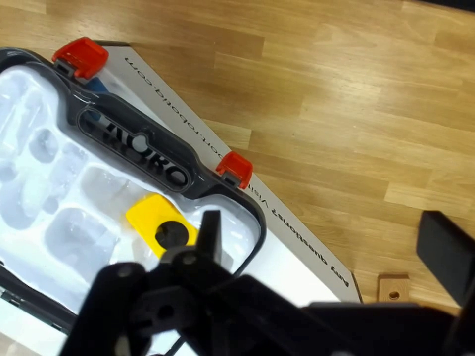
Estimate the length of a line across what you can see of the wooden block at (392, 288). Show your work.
Physical span ~ 4.4 cm
Endpoints: (377, 288), (409, 288)
Span in the image = 409 - 377 = 32 px
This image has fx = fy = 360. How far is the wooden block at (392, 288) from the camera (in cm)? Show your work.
Distance from the camera = focal length * physical span / span in the image = 360 * 4.4 / 32 = 49.5 cm
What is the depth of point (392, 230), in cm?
48.5
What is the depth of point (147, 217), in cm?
33.0
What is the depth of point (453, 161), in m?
0.448
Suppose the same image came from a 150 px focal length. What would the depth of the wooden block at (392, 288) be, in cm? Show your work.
Distance from the camera = focal length * physical span / span in the image = 150 * 4.4 / 32 = 20.6 cm
